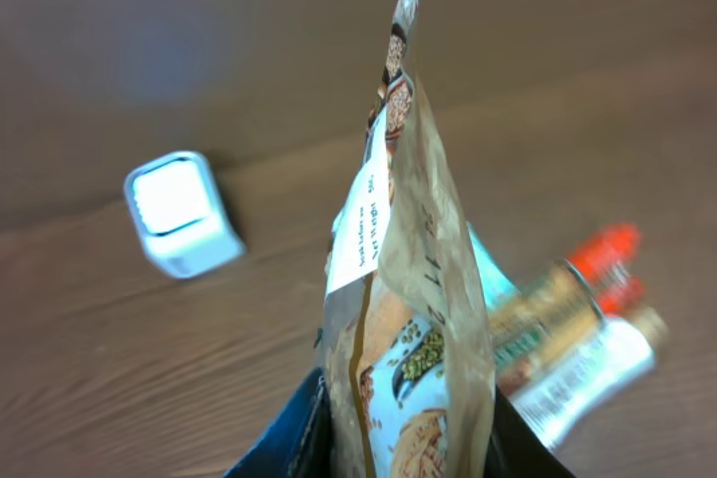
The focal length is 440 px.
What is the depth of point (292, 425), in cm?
6.8
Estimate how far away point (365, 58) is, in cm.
50.8
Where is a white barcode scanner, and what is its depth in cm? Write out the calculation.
Pixel: (190, 241)
Edge pixels: (156, 160), (203, 271)
Size in the image = √((203 - 156)² + (271 - 160)²) = 121 px
Physical size ≈ 14.0 cm
Depth = focal length × physical size / size in the image = 440 × 14.0 / 121 = 50.9 cm
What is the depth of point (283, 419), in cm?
7.0
